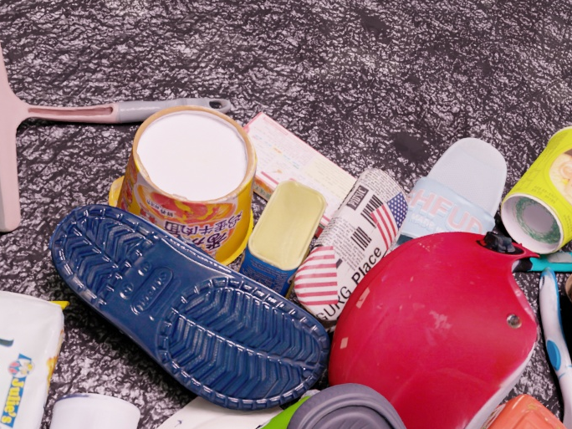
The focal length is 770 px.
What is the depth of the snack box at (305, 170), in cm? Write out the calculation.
Opposite edges: (244, 126), (344, 197)
Physical size ~ 13.1 cm
Size in the image = sqrt((344 - 244)**2 + (197 - 126)**2) = 123 px
Distance = focal length * physical size / size in the image = 770 * 13.1 / 123 = 82.0 cm
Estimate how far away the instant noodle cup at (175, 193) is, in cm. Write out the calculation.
Opposite edges: (128, 157), (252, 223)
Physical size ~ 13.1 cm
Size in the image = sqrt((252 - 128)**2 + (223 - 157)**2) = 140 px
Distance = focal length * physical size / size in the image = 770 * 13.1 / 140 = 72.0 cm
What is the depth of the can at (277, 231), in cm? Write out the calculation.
Opposite edges: (309, 187), (259, 282)
Physical size ~ 10.2 cm
Size in the image = sqrt((309 - 259)**2 + (282 - 187)**2) = 107 px
Distance = focal length * physical size / size in the image = 770 * 10.2 / 107 = 73.4 cm
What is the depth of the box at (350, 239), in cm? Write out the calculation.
Opposite edges: (395, 180), (308, 311)
Physical size ~ 14.8 cm
Size in the image = sqrt((395 - 308)**2 + (311 - 180)**2) = 157 px
Distance = focal length * physical size / size in the image = 770 * 14.8 / 157 = 72.6 cm
